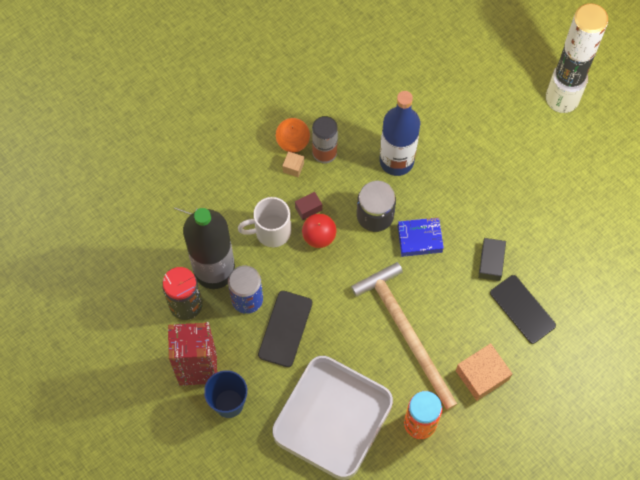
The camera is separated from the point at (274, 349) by 278 cm.
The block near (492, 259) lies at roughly 282 cm from the camera.
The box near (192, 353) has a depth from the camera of 257 cm.
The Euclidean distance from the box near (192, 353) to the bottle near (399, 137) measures 61 cm.
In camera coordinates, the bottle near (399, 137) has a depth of 275 cm.
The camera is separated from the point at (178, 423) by 274 cm.
